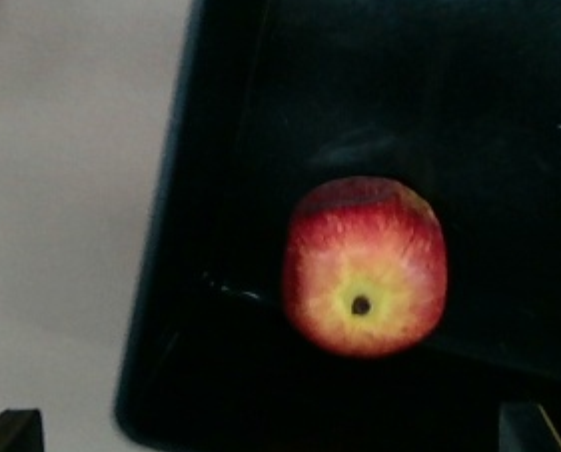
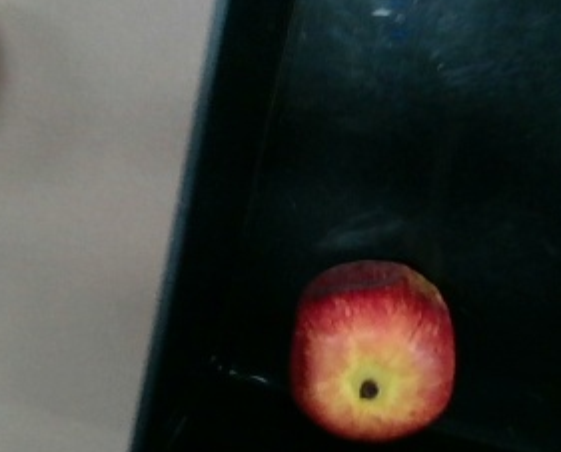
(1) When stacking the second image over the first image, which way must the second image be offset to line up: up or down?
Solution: up
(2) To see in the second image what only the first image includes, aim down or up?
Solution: down
